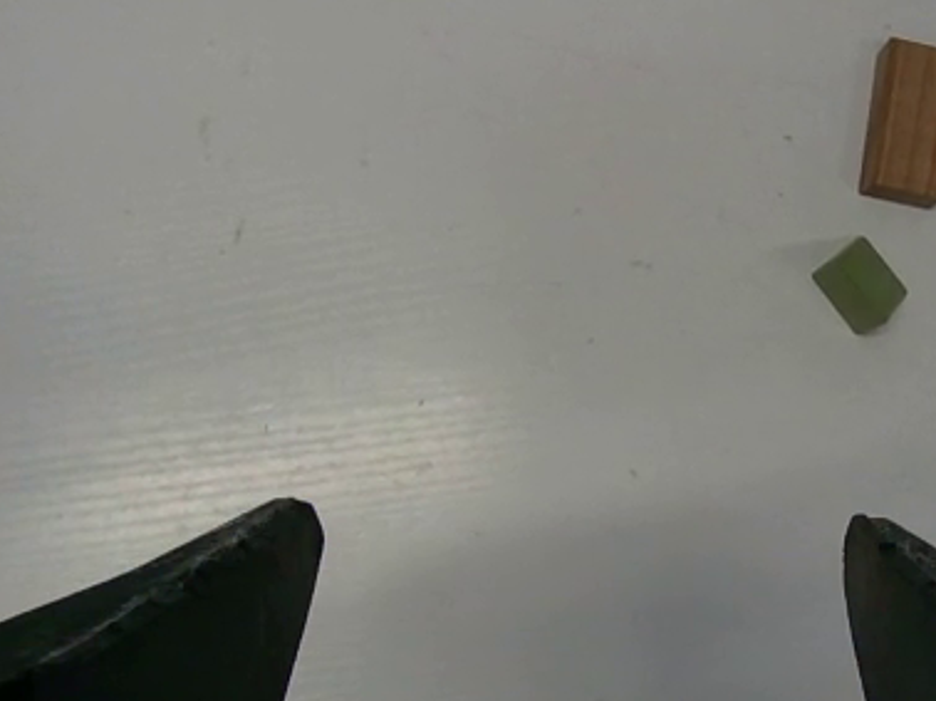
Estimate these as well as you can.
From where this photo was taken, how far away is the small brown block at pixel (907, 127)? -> 36.7 cm.
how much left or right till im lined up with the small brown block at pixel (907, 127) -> Right 11.5 cm.
